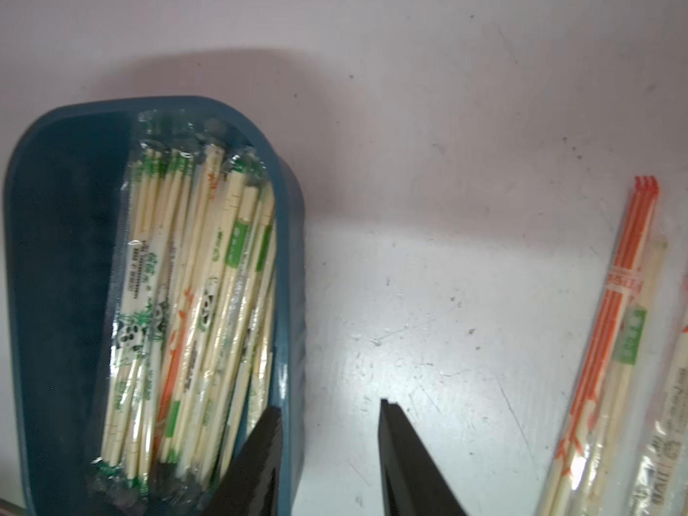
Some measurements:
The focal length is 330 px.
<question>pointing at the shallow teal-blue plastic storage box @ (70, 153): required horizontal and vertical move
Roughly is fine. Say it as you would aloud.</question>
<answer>Sixteen centimetres to the left and four centimetres up</answer>
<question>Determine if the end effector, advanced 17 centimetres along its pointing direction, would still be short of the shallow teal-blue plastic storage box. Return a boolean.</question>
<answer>False</answer>
